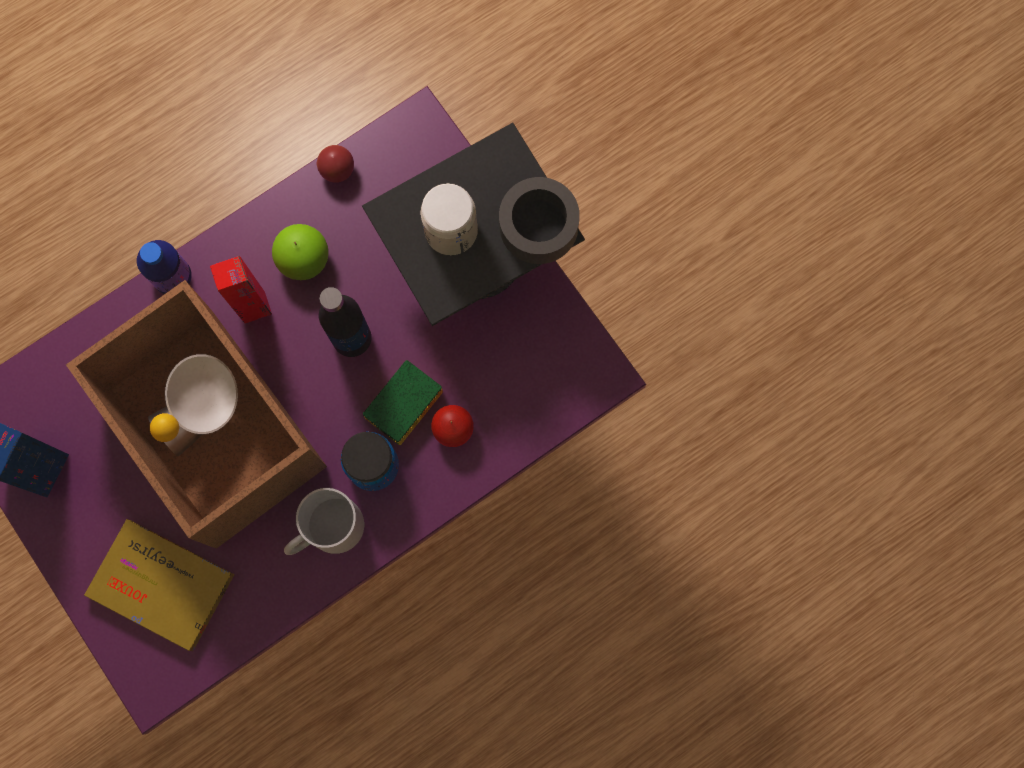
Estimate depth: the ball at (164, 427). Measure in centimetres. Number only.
191
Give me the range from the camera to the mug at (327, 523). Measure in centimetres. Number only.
203
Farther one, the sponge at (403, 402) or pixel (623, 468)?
pixel (623, 468)
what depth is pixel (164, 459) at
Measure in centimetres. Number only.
205
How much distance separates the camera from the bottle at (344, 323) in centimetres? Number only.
193
